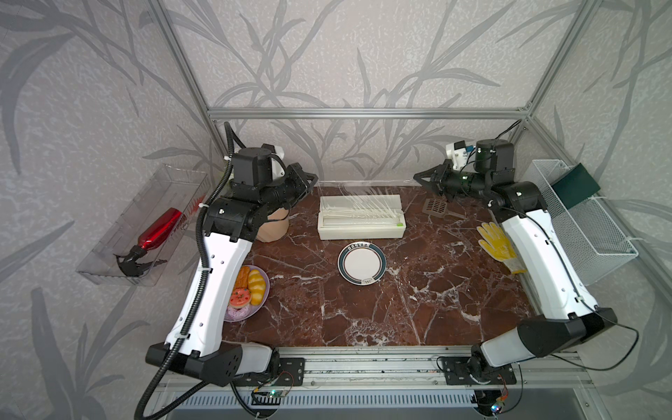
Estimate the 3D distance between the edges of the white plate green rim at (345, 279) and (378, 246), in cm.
17.9
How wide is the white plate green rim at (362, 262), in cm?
17.9
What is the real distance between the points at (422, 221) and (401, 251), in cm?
18.5
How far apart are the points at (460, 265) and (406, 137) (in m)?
0.556
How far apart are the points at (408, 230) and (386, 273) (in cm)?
22.1
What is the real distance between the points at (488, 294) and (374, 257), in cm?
42.0
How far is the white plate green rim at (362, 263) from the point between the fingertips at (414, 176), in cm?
43.1
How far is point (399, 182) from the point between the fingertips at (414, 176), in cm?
4.7
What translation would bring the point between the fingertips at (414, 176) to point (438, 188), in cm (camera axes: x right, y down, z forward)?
3.7, 4.0, -7.7
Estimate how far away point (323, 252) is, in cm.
101.5
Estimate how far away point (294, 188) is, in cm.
55.9
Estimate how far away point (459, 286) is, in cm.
92.7
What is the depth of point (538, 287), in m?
0.450
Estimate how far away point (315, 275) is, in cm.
94.9
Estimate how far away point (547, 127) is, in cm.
90.1
